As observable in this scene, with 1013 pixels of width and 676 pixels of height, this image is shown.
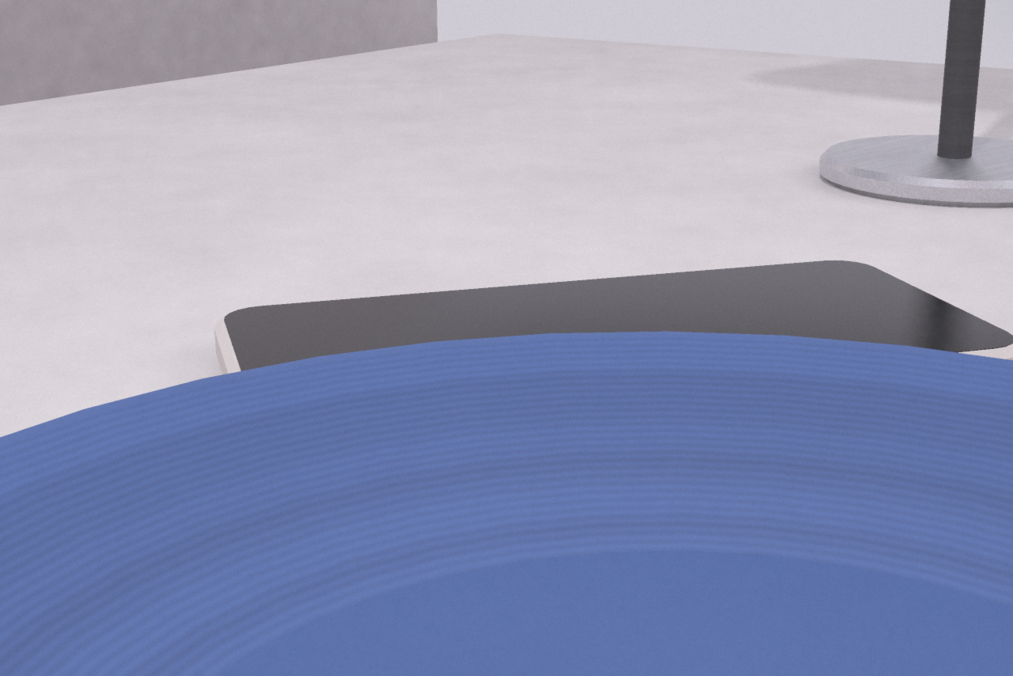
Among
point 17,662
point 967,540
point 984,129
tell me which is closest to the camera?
point 17,662

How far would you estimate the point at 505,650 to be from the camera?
176mm

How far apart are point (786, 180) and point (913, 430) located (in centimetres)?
25.8

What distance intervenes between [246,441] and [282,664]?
44 mm

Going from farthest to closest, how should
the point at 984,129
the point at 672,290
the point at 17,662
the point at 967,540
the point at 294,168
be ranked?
the point at 984,129
the point at 294,168
the point at 672,290
the point at 967,540
the point at 17,662

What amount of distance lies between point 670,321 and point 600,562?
0.100 metres

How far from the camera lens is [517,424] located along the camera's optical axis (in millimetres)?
221

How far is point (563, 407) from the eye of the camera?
0.738 feet

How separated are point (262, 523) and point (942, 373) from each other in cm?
10.6

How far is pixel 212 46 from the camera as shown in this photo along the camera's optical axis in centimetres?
433.6

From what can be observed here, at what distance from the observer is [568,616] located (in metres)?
0.184

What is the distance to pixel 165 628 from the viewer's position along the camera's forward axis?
0.175 metres

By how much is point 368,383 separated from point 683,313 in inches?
3.63

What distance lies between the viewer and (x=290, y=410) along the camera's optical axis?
0.710ft

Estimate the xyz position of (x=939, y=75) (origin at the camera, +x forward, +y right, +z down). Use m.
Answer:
(0.705, 0.209, -0.126)

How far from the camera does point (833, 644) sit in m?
0.177

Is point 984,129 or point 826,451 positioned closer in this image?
point 826,451

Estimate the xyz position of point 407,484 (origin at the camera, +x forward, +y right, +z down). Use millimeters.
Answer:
(208, -14, 21)

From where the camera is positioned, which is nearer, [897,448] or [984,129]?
[897,448]

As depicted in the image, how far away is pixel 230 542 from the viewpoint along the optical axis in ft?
0.628

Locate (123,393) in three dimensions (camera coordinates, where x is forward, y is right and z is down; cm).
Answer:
(27.6, -7.2, 1.1)

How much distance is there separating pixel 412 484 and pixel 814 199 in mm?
260
